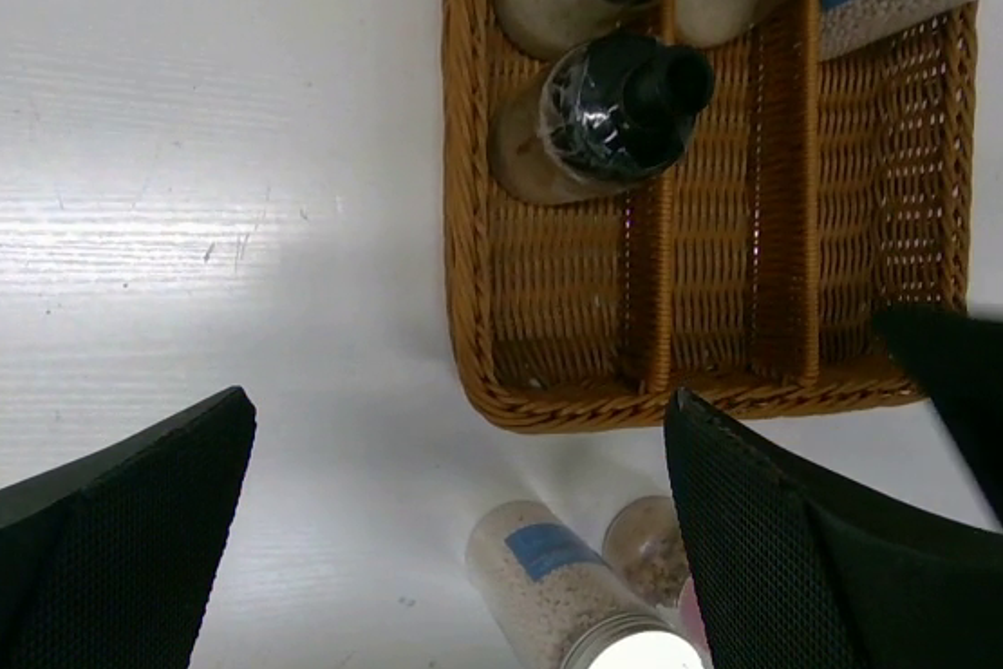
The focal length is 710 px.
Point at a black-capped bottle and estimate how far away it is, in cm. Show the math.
Pixel: (604, 120)
Endpoints: (568, 53), (634, 185)
Apparent size = √((634 − 568)² + (185 − 53)²) = 148 px
Real size ≈ 5.8 cm
Depth = focal length × real size / apparent size = 710 × 5.8 / 148 = 27.8 cm
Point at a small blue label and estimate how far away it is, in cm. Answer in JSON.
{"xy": [544, 546], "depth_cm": 33.7}
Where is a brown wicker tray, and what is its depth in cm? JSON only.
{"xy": [729, 282], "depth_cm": 41.6}
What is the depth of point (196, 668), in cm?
35.8
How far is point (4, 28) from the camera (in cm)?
31.6
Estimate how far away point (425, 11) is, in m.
0.366
